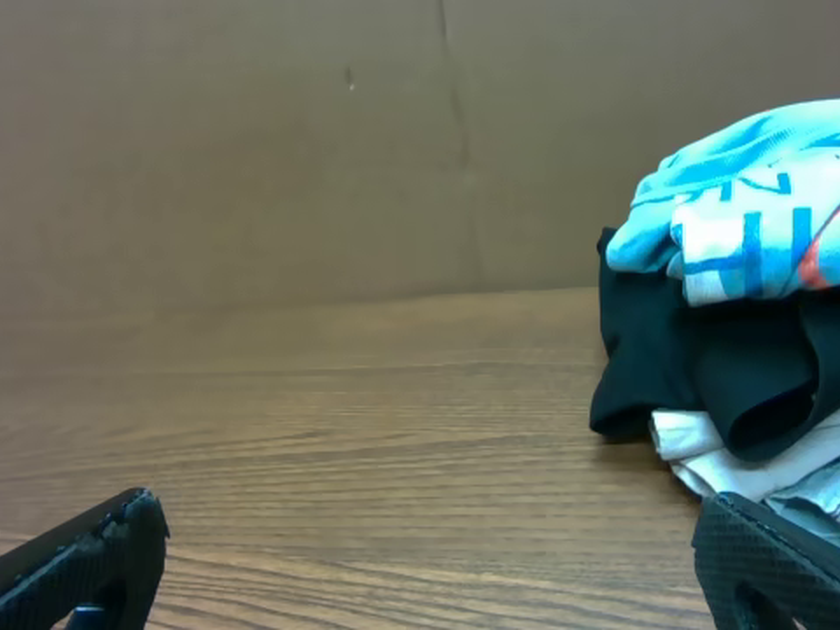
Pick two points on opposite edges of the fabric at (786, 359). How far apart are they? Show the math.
Real size ≈ 8.4 cm
Endpoints: (768, 457), (800, 292)
Size in the image = √((800 − 768)² + (457 − 292)²) = 168 px
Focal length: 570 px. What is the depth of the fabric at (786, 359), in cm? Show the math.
Depth = focal length × real size ÷ size in the image = 570 × 8.4 ÷ 168 = 28.5 cm
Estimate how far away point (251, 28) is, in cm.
55.5
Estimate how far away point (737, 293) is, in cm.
28.6
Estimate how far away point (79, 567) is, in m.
0.073
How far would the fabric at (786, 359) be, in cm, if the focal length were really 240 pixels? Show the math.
Depth = focal length × real size ÷ size in the image = 240 × 8.4 ÷ 168 = 12.0 cm
